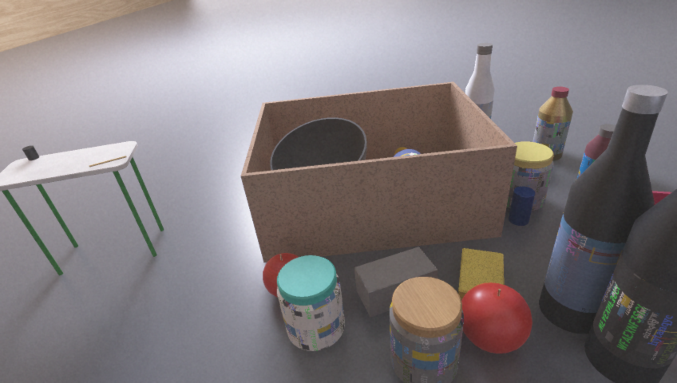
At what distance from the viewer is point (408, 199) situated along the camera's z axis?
598 mm

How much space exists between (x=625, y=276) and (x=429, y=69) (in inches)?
46.85

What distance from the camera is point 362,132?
2.144ft

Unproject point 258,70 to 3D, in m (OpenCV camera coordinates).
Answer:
(-0.340, -0.513, 1.652)

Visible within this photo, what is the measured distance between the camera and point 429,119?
845 millimetres

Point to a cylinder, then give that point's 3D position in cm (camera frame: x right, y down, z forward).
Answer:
(521, 206), at (30.5, 2.5, 64.8)

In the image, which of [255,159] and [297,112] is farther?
[297,112]

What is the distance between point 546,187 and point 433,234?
221mm

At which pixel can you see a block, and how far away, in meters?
(389, 277), 0.530 meters

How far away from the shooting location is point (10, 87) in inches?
70.95

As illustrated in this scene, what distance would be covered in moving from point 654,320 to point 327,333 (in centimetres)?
34.0

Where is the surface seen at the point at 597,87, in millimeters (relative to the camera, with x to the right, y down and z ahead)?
(769, -309, 1155)

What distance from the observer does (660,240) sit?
34.3 centimetres

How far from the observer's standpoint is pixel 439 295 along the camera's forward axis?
0.42 metres

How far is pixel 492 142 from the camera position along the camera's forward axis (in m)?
0.63

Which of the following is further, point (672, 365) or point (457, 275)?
point (457, 275)

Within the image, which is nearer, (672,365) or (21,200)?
(672,365)

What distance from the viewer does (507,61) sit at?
1447 mm

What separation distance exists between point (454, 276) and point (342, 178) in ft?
0.74

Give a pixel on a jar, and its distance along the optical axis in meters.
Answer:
[425,330], 0.388 meters
